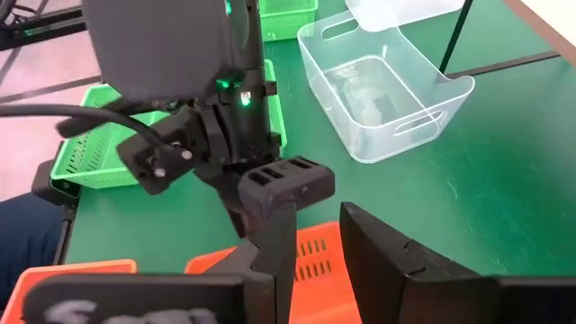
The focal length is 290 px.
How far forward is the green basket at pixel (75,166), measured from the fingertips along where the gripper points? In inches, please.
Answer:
9.3 inches.
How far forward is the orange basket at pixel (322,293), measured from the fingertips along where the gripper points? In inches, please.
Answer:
4.6 inches.
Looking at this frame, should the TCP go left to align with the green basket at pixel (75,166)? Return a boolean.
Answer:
True
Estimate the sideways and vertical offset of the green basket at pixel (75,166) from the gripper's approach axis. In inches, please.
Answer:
Left: 10.8 inches, down: 2.8 inches.
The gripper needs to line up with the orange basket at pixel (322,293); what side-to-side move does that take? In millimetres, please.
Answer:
Right: 21 millimetres.
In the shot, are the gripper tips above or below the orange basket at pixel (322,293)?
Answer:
Above.
